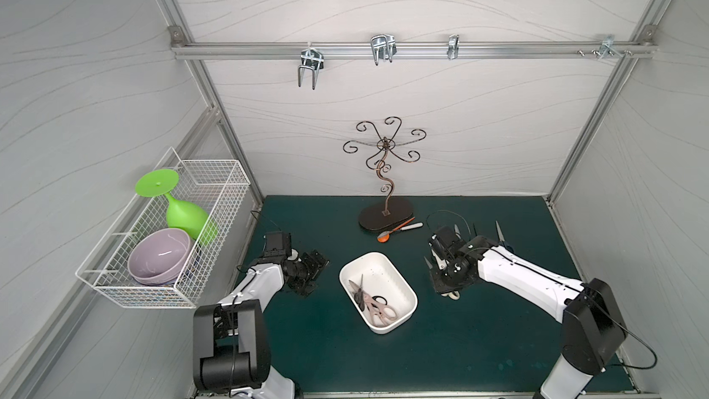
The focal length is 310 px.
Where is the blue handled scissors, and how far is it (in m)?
(501, 237), 1.115 m
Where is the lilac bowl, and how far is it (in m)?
(158, 255), 0.628 m
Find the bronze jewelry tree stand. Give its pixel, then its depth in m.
(390, 214), 1.165 m
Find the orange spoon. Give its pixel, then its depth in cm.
(383, 237), 111.3 cm
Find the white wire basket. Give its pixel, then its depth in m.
(163, 246), 0.624 m
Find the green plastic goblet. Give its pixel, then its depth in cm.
(192, 218), 64.2 cm
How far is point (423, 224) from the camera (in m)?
1.15
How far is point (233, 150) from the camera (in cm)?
105.4
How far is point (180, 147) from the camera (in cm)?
80.6
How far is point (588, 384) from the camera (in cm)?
57.1
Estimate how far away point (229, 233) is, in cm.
72.5
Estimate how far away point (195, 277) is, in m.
0.61
